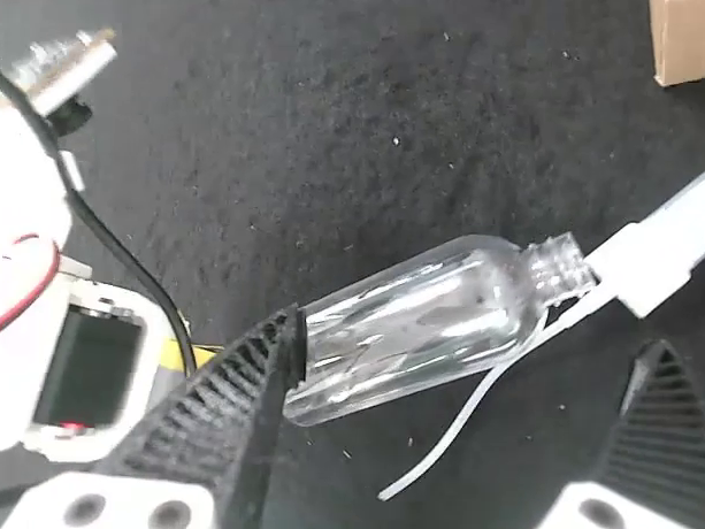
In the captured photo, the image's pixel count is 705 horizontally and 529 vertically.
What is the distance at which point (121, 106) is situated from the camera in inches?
12.41

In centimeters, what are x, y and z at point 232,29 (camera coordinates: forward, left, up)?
(27.0, 6.2, 12.2)

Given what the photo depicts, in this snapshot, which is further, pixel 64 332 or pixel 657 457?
pixel 64 332

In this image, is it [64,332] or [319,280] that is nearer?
[64,332]

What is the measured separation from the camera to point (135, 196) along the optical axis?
297 millimetres

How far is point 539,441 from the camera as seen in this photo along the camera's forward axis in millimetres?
170

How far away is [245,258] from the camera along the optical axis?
24.6 centimetres

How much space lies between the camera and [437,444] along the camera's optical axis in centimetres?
18.8

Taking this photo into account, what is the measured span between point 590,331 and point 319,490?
0.122 m

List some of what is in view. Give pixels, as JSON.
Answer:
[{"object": "clear bottle", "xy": [415, 330]}]

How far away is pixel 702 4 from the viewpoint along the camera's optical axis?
0.455ft

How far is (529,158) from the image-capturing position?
182mm

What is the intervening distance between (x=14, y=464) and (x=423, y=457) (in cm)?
28.4

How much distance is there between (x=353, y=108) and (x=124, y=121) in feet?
0.539

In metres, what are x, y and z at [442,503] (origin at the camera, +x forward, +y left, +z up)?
(0.184, -0.031, -0.083)

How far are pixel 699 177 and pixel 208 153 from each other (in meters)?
0.212

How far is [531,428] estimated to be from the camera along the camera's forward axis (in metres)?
0.171
